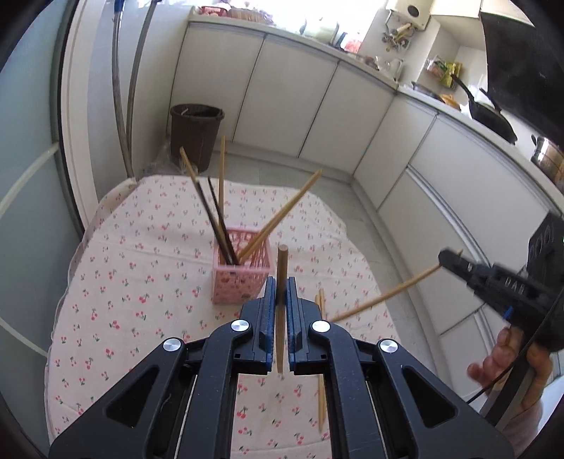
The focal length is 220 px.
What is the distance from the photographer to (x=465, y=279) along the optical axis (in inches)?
6.06

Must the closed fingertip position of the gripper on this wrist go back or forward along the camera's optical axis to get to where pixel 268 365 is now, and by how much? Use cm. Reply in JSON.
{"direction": "back", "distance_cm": 6.5}

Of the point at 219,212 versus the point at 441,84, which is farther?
the point at 441,84

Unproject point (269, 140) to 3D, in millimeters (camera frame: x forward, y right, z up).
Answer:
(1169, -73, 512)

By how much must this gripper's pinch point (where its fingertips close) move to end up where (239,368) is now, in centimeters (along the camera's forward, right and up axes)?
(-6.5, -1.5, -1.5)

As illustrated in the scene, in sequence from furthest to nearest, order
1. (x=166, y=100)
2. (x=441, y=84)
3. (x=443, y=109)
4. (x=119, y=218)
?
1. (x=441, y=84)
2. (x=166, y=100)
3. (x=443, y=109)
4. (x=119, y=218)

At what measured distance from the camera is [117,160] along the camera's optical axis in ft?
1.838

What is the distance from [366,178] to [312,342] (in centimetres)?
133.1

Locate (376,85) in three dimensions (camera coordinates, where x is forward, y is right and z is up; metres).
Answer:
(0.946, 0.535, 0.823)

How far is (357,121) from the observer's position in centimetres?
111.2

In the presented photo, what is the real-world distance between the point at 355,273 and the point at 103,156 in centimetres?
77.3

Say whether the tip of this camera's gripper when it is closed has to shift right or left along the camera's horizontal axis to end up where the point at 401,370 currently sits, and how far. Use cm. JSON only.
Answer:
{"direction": "right", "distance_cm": 3.9}

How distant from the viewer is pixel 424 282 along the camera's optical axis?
748 millimetres

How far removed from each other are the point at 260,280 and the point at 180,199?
0.287 meters

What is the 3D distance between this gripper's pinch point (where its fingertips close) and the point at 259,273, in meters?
0.138

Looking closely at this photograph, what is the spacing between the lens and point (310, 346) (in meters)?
0.073

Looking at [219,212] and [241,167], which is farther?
[241,167]

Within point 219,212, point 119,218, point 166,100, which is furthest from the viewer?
point 166,100

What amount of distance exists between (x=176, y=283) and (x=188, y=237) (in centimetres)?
10.0

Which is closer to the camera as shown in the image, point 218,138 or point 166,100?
point 166,100

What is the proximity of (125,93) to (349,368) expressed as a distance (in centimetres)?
82.0

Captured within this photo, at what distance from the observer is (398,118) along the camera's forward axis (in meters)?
0.972

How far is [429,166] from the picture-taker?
78.1 cm

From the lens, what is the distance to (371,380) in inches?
2.43

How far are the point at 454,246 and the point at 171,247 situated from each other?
2.943 ft

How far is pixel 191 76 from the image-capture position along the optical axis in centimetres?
83.0

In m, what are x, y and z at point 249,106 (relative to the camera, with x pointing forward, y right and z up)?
(1.009, -0.170, 0.652)
